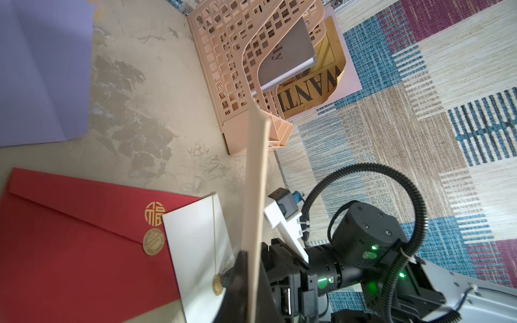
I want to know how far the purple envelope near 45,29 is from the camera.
about 16.2cm
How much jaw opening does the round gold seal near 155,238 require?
about 2.1cm
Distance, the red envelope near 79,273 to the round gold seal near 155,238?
about 6.4cm
